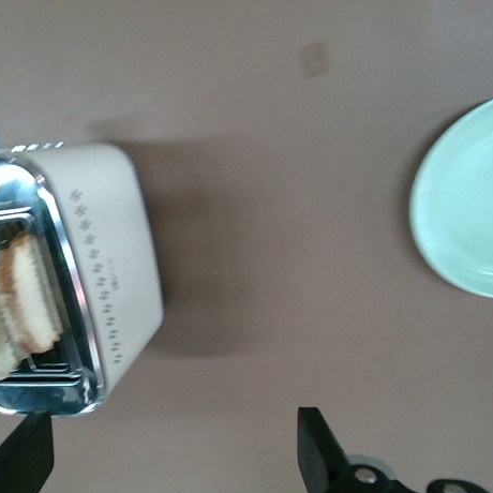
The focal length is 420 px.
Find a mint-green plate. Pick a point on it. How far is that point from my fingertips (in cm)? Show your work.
Where the fingertips would meet: pixel (177, 418), depth ≈ 16.4 cm
Mint-green plate: pixel (477, 188), depth ≈ 40.2 cm
Ahead = object depth − fingertip depth = 40.2 − 16.4 = 23.8 cm
Right of the fingertips ≈ 27.7 cm
Down from the fingertips ≈ -13.4 cm
Straight-line distance = √(ahead² + right² + down²) = √(23.8² + 27.7² + (-13.4)²) = 38.9 cm
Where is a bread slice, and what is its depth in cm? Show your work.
Pixel: (30, 315)
Edges: (10, 245), (41, 351)
Size in the image = √((41 − 10)² + (351 − 245)²) = 110 px
Actual size ≈ 9.4 cm
Distance from the camera = focal length × actual size / size in the image = 420 × 9.4 / 110 = 35.9 cm
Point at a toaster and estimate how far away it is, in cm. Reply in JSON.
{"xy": [70, 195], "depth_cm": 34.6}
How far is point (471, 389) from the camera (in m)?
0.47
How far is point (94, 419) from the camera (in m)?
0.63
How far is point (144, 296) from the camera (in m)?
0.46
